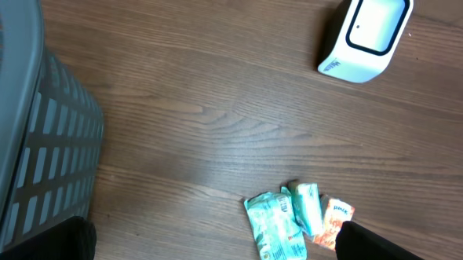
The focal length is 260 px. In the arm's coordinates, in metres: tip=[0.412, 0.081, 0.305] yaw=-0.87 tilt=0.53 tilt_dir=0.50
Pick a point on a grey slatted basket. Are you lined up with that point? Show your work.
Grey slatted basket: at (31, 144)
Going straight down, the gripper lands at: (189, 174)
Error right in the picture ≈ -0.109 m
Error up in the picture ≈ 0.035 m
Picture right, in the arm's axes = (cos(yaw), sin(yaw)) = (cos(-0.87), sin(-0.87)) = (0.645, -0.764)
Picture up, in the arm's axes = (-sin(yaw), cos(yaw)) = (0.764, 0.645)
Move = error right · picture right + error up · picture up = -0.109 · (0.645, -0.764) + 0.035 · (0.764, 0.645) = (-0.044, 0.106) m
Goal = tip + move = (0.412, 0.081) + (-0.044, 0.106) = (0.368, 0.187) m
Length of the move = √((-0.044)² + 0.106²) = 0.115 m
Lined up (within 0.02 m)? 0.115 ≥ 0.02, so no
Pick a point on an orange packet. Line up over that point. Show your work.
Orange packet: at (338, 211)
Going straight down, the gripper lands at: (189, 174)
Error right in the picture ≈ 0.231 m
Error up in the picture ≈ -0.055 m
Picture right, in the arm's axes = (cos(yaw), sin(yaw)) = (cos(-0.87), sin(-0.87)) = (0.645, -0.764)
Picture up, in the arm's axes = (-sin(yaw), cos(yaw)) = (0.764, 0.645)
Move = error right · picture right + error up · picture up = 0.231 · (0.645, -0.764) + (-0.055) · (0.764, 0.645) = (0.107, -0.212) m
Goal = tip + move = (0.412, 0.081) + (0.107, -0.212) = (0.519, -0.131) m
Length of the move = √(0.107² + (-0.212)²) = 0.237 m
Lined up before the move (within 0.02 m)? 0.237 ≥ 0.02, so no
